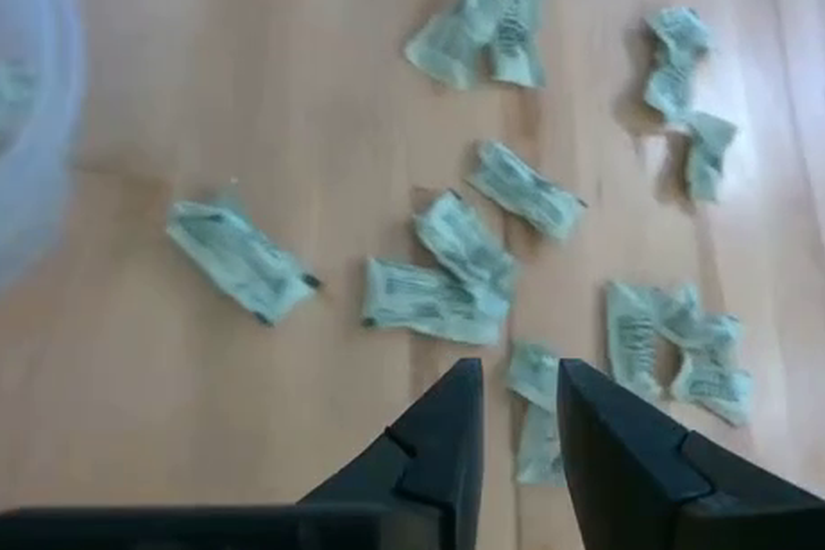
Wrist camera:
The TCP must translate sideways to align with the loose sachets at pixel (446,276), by 1 inch to the left.
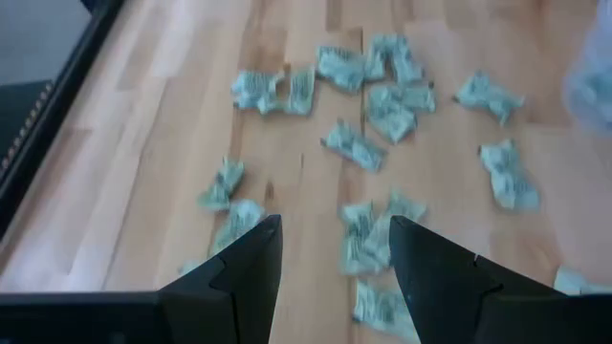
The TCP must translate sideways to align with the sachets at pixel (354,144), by 1 inch to the right.
